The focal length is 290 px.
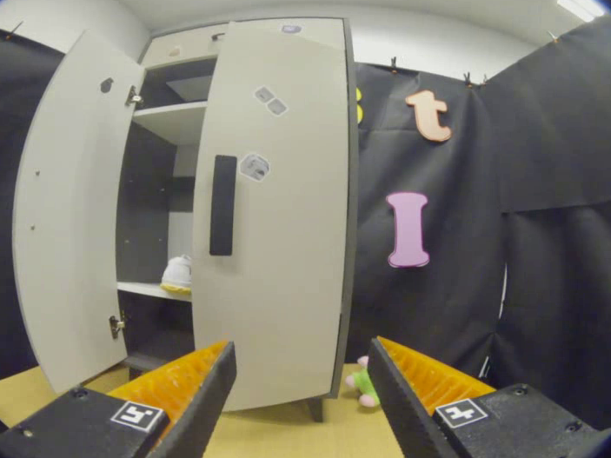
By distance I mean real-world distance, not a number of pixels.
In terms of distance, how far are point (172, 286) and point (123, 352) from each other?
255 millimetres

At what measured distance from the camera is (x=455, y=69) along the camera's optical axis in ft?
3.522

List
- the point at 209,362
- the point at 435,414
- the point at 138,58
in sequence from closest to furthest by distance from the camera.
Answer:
the point at 435,414 → the point at 209,362 → the point at 138,58

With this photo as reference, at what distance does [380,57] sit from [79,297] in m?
1.552

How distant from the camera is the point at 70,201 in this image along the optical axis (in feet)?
1.175

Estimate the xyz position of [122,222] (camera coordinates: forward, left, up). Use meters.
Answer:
(0.537, 0.415, 0.021)

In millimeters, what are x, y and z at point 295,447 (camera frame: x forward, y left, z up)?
(387, 12, -490)

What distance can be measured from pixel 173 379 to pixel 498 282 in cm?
121.8

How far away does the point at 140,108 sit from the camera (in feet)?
1.730

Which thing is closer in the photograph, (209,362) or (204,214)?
(209,362)

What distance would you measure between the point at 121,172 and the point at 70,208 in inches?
7.29

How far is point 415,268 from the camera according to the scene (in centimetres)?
97.5

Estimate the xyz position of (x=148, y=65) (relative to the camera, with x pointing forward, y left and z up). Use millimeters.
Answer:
(505, 392, 480)

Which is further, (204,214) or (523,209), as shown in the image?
(523,209)

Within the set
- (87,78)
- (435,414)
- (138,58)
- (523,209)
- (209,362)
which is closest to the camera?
(435,414)

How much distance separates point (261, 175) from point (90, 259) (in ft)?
1.249

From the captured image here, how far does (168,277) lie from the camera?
1.559 feet

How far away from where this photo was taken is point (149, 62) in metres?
0.507

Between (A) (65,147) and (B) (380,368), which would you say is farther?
(A) (65,147)

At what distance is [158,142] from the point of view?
664mm

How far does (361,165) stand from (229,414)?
101.3cm

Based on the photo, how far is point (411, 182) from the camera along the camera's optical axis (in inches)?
39.60

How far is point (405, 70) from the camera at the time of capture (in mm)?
1089
